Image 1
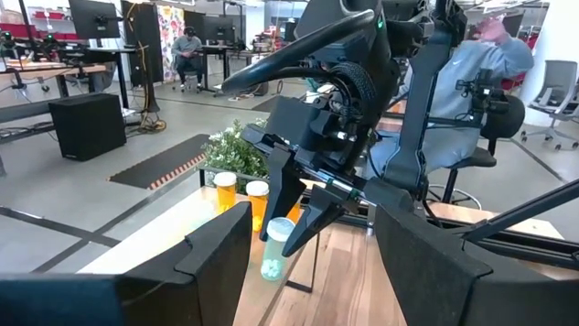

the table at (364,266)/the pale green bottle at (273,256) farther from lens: table
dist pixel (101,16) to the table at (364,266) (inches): 172.1
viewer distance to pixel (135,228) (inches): 79.8
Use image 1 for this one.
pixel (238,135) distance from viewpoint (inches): 21.7
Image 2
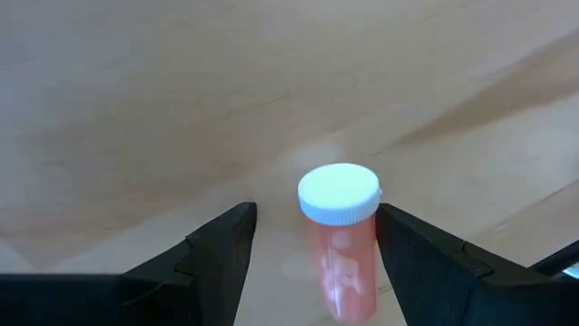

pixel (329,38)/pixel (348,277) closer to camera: pixel (329,38)
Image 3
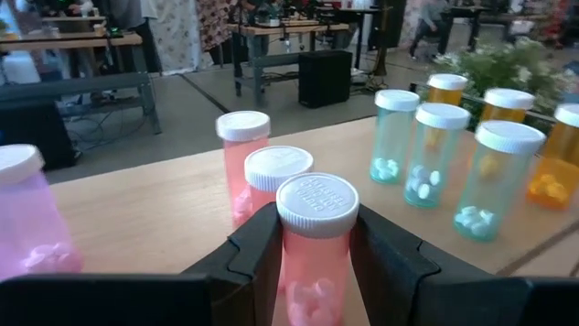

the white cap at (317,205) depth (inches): 3.6
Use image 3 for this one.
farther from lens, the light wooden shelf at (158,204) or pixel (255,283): light wooden shelf at (158,204)
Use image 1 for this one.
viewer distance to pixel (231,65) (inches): 239.5
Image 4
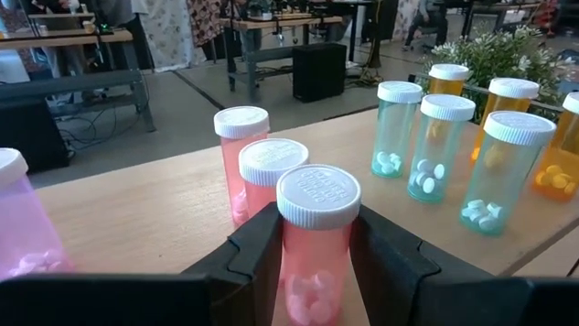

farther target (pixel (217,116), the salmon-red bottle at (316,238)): pixel (217,116)
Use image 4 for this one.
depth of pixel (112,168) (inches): 83.3
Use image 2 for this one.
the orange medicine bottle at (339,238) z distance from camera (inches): 4.3
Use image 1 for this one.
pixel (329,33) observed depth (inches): 6.5
